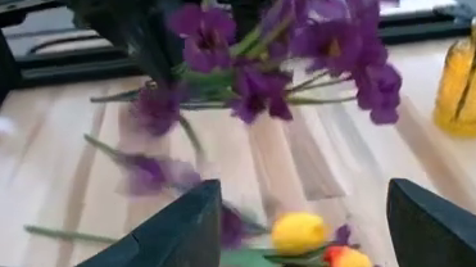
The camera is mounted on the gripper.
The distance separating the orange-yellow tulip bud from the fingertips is 0.252 m.
